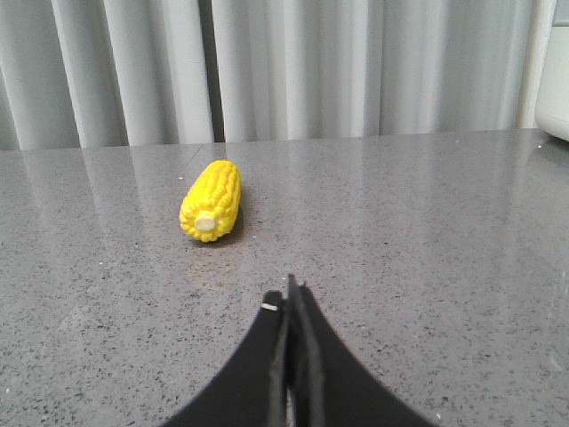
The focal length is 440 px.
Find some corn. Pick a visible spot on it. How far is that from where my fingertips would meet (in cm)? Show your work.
Where the fingertips would meet: at (292, 323), depth ≈ 11.7 cm
Corn: at (211, 201), depth ≈ 37.8 cm
Ahead = object depth − fingertip depth = 37.8 − 11.7 = 26.1 cm
Right of the fingertips ≈ -6.4 cm
Down from the fingertips ≈ -3.3 cm
Distance = √(ahead² + right² + down²) = √(26.1² + (-6.4)² + (-3.3)²) = 27.1 cm
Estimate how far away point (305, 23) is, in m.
0.703
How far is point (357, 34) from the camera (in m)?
0.698
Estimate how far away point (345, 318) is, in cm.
28.3
